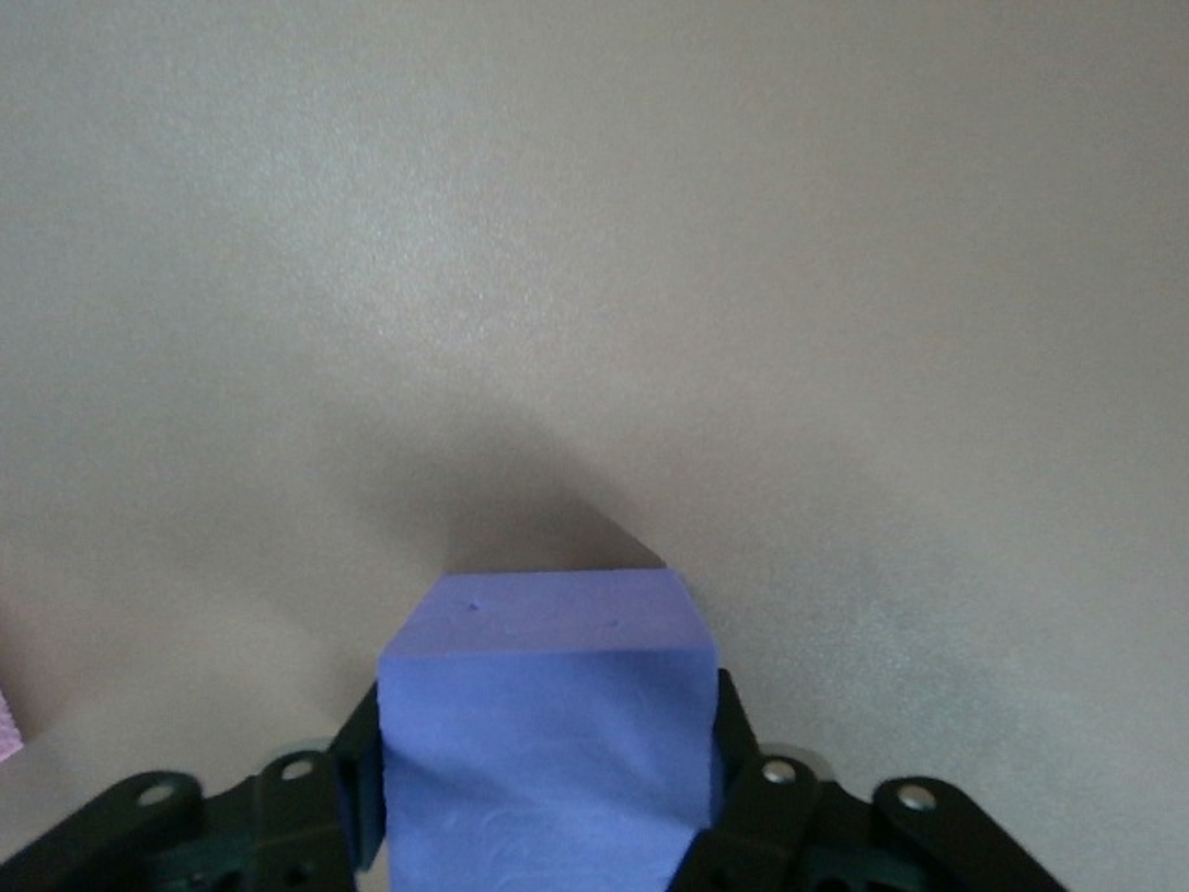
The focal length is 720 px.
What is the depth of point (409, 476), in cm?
18.2
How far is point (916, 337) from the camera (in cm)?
18.5
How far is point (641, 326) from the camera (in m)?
0.181
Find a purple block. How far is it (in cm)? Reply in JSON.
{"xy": [550, 697], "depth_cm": 12.9}
